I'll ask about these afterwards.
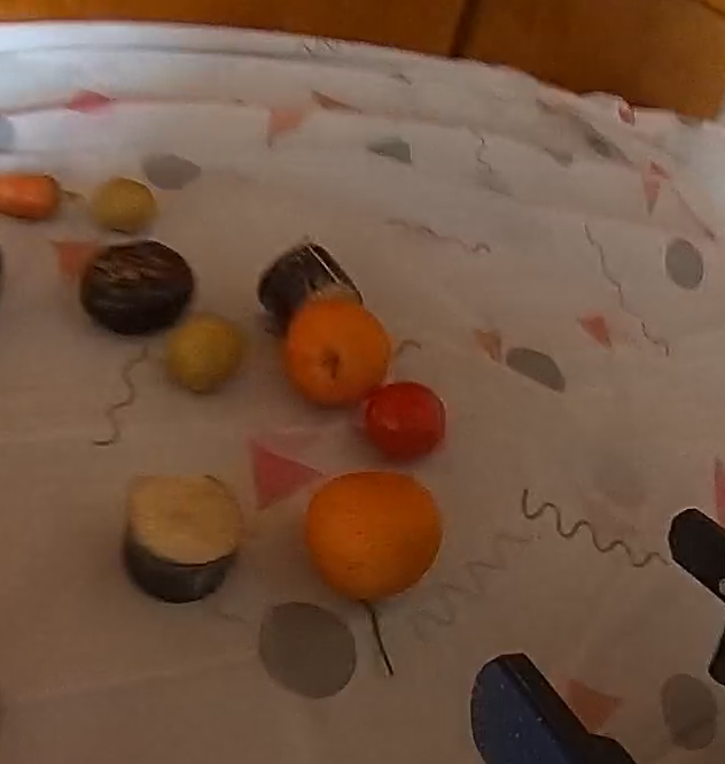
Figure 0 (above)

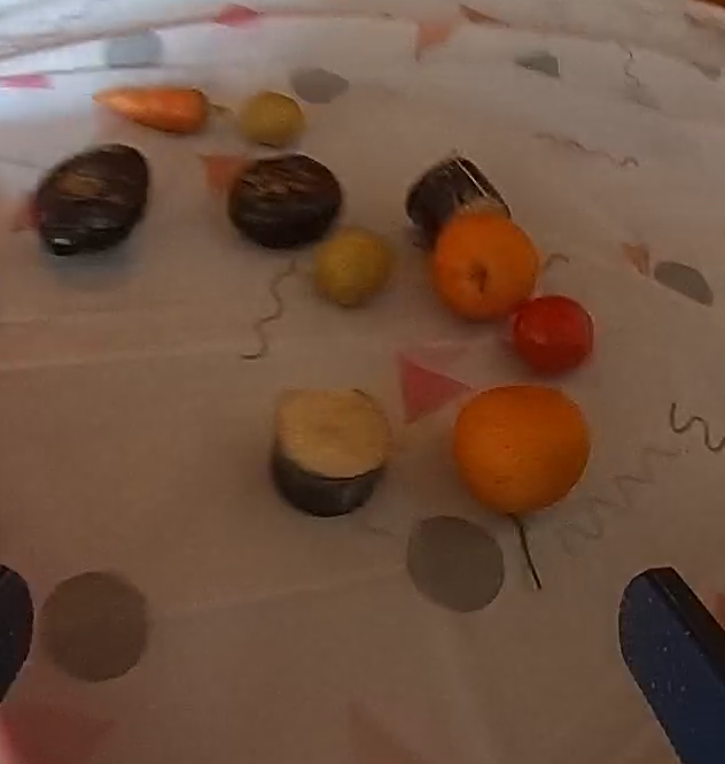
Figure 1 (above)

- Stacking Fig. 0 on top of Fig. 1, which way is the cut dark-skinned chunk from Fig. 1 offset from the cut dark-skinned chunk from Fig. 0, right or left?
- Right.
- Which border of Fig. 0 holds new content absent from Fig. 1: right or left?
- Right.
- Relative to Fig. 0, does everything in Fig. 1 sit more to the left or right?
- Right.
